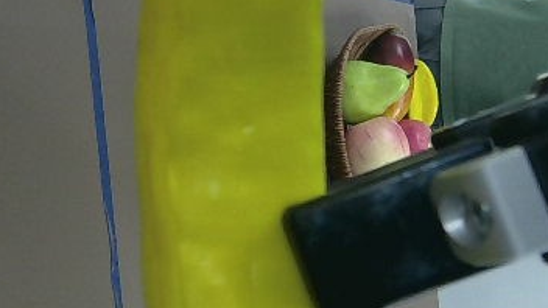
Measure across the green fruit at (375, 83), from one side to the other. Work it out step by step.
True size ~ 5.9 cm
Edges: (375, 64), (375, 115)
Size in the image = 115 - 64 = 51 px
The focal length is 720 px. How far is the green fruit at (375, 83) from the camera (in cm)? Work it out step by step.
Depth = focal length * true size / size in the image = 720 * 5.9 / 51 = 83.3 cm
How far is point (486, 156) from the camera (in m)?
0.118
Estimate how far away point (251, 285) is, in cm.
12.9
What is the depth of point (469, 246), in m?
0.117
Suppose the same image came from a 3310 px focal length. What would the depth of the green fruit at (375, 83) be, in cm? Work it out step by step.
Depth = focal length * true size / size in the image = 3310 * 5.9 / 51 = 382.9 cm
